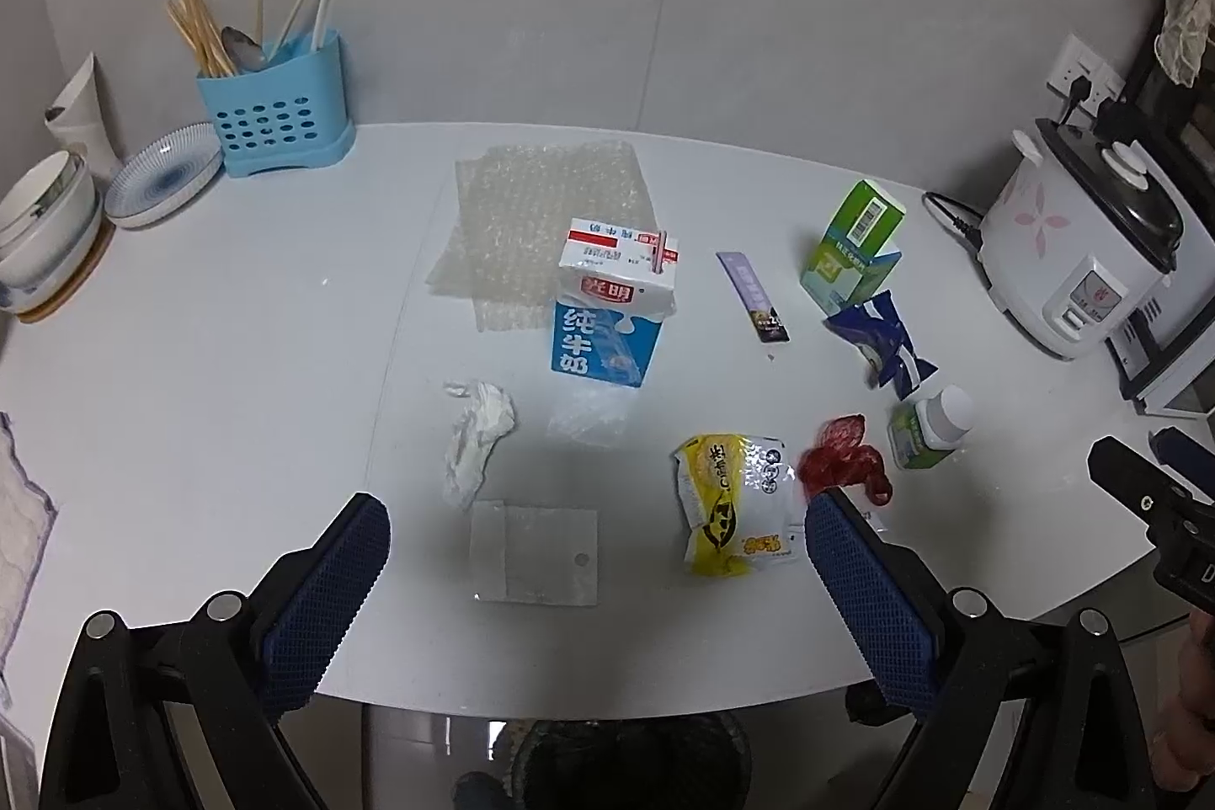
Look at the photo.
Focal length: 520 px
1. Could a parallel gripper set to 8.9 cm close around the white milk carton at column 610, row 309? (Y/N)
Y
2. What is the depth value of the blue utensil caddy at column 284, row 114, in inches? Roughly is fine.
16 in
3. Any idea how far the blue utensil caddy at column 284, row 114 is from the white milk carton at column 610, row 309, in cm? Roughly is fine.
41 cm
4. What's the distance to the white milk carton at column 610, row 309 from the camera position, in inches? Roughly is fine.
12 in
